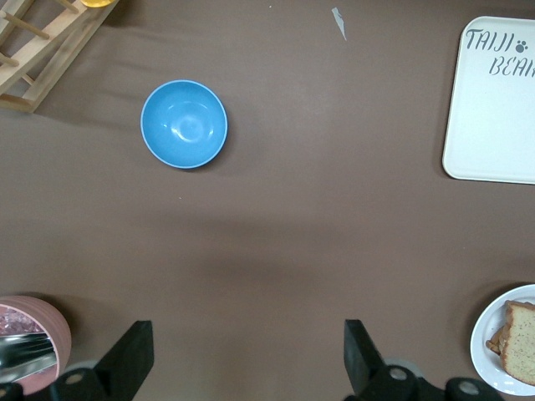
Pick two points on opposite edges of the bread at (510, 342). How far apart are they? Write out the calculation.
Real span ≈ 13.3 cm
Opposite edges: (510, 301), (510, 375)
Apparent span = 375 - 301 = 74 px
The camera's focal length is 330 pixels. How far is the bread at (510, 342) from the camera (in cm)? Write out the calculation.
Depth = focal length × real span / apparent span = 330 × 13.3 / 74 = 59.3 cm
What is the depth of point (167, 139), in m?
0.534
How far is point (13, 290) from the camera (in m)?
0.593
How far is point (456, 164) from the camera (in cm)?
56.0
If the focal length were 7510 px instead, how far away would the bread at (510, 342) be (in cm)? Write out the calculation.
Depth = focal length × real span / apparent span = 7510 × 13.3 / 74 = 1349.8 cm
